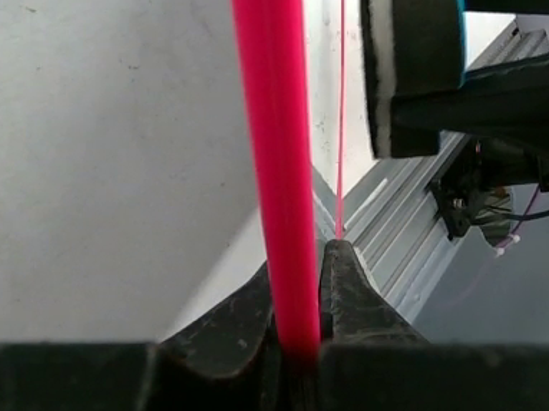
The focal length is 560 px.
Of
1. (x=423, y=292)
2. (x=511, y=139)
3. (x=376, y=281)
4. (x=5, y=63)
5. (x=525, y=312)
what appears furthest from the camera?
(x=525, y=312)

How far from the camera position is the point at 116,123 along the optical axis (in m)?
0.311

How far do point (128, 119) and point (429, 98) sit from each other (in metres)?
0.226

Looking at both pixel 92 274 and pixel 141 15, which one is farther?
pixel 141 15

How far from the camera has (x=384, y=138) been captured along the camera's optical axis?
0.433 feet

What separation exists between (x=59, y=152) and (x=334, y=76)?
0.225 meters

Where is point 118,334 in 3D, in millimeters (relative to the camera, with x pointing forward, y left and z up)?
(304, 80, -67)

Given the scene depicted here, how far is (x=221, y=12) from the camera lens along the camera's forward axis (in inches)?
14.37

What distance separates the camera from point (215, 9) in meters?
0.361

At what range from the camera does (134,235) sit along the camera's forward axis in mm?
314

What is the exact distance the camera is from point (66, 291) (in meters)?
0.287

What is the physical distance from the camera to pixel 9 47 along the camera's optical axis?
277 mm

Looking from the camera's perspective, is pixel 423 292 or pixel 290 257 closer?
pixel 290 257

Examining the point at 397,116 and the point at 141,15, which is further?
the point at 141,15

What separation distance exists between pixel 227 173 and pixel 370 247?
154mm

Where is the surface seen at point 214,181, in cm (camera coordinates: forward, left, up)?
(35.2, 3.6, 1.5)

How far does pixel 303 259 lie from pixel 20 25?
25.9 cm

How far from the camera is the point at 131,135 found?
0.316 m

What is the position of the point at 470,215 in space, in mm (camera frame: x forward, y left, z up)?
(555, -200, -10)

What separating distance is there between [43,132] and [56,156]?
0.043ft

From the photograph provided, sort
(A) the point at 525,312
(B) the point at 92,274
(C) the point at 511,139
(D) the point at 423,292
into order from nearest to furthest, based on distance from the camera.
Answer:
(C) the point at 511,139, (B) the point at 92,274, (D) the point at 423,292, (A) the point at 525,312

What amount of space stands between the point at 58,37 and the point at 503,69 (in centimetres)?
24.2

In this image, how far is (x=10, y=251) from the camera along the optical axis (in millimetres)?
272
